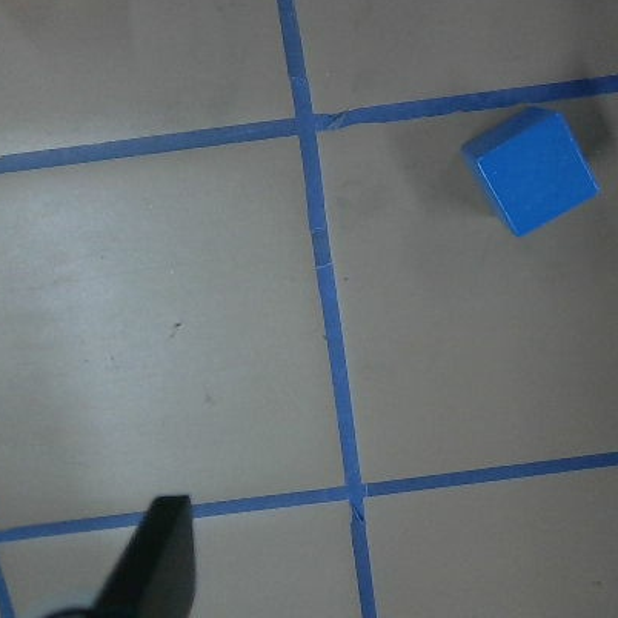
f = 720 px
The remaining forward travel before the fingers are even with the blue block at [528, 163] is 0.214 meters.
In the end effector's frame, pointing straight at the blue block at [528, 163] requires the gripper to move up.
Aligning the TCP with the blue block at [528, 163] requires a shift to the right.
